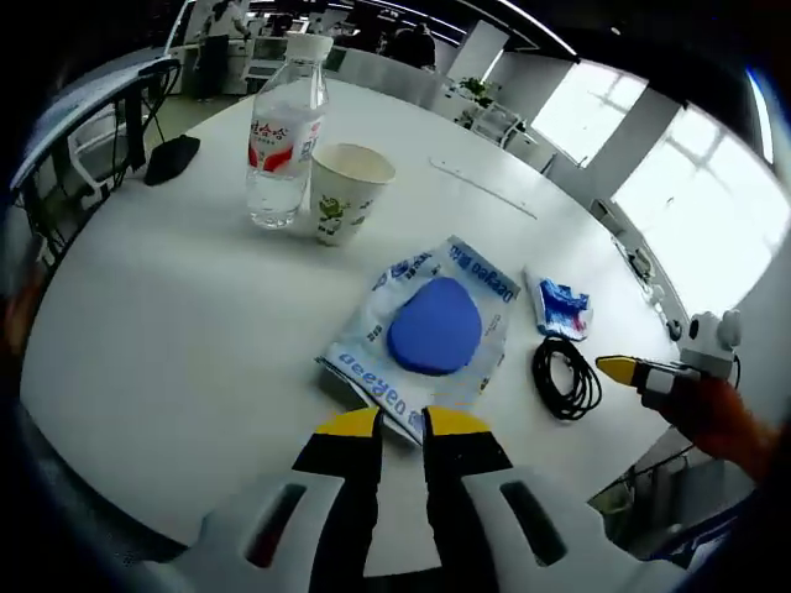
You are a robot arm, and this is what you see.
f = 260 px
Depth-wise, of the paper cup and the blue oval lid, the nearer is the paper cup.
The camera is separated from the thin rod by 50.6 cm.
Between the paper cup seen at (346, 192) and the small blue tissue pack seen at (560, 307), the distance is 31.9 cm.
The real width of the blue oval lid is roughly 7.4 cm.
